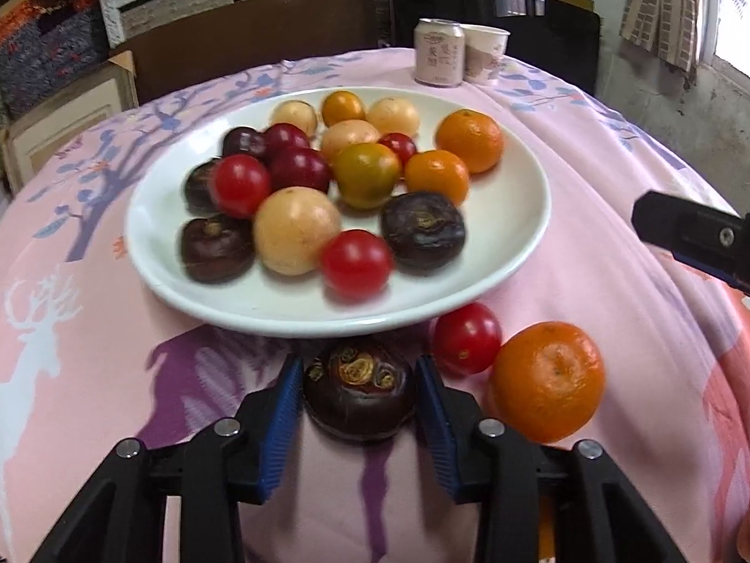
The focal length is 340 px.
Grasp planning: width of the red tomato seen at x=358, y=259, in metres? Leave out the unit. 0.029
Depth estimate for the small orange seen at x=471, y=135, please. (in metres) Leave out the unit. 0.190
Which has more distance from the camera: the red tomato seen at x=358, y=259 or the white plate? white plate
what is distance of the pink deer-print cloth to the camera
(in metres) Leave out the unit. 0.137
